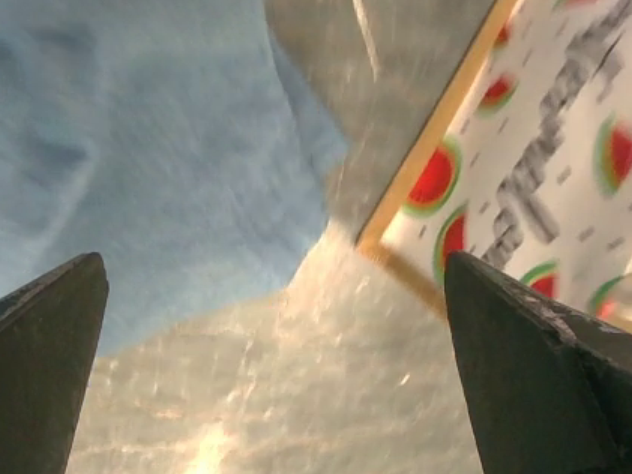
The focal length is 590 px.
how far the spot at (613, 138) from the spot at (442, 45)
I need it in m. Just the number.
0.115

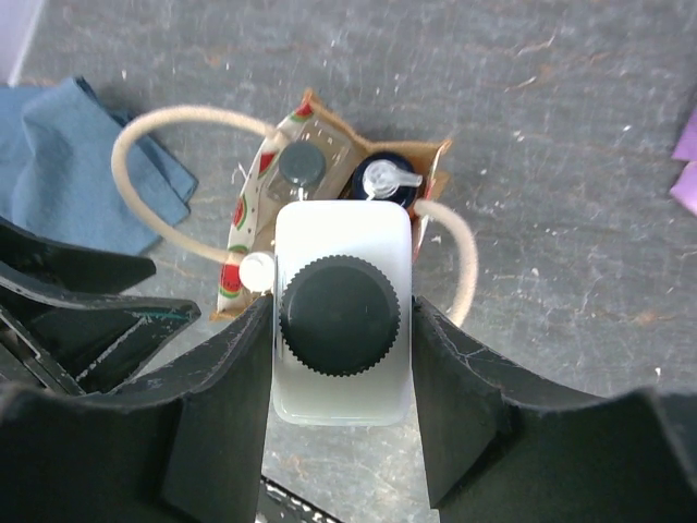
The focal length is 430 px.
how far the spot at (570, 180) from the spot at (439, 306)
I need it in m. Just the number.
0.196

